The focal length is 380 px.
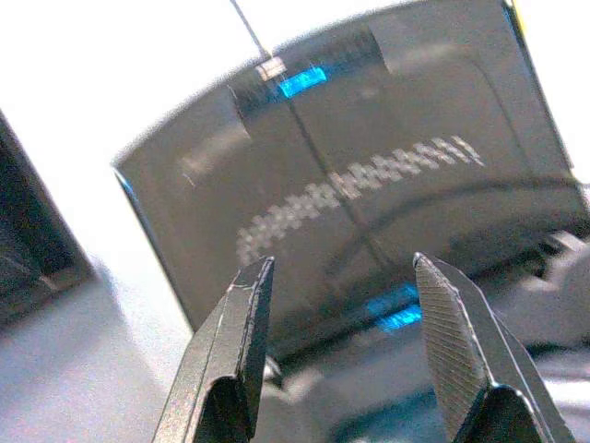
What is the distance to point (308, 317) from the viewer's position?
0.391 meters

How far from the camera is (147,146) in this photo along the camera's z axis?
0.360 meters

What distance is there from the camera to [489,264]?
0.379 m

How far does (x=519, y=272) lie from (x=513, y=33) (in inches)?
9.00

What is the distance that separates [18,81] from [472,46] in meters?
0.536

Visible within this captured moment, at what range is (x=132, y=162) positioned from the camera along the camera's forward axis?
1.193ft

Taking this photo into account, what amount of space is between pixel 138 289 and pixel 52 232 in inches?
5.11

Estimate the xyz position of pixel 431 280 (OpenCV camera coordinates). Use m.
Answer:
(0.034, 0.015, 0.093)

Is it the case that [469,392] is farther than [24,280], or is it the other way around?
[24,280]

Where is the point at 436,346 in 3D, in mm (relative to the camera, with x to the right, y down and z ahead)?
(34, 31, 90)

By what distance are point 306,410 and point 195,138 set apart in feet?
0.946

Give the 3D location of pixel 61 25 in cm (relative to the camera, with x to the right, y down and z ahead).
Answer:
(-29.7, -24.5, 47.1)

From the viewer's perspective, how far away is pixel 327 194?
1.207 ft

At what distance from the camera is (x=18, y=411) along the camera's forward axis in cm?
36.6

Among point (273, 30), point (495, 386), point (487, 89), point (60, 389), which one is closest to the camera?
point (495, 386)

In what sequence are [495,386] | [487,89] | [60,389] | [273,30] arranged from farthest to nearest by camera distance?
[273,30] → [60,389] → [487,89] → [495,386]

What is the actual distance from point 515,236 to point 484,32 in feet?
0.656

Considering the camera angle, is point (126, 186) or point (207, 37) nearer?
point (126, 186)

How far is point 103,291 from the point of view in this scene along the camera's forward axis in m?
0.512

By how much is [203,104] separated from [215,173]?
2.57 inches

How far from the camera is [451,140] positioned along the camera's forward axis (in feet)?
1.188

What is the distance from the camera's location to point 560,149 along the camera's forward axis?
0.366m

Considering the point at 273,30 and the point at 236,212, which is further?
the point at 273,30
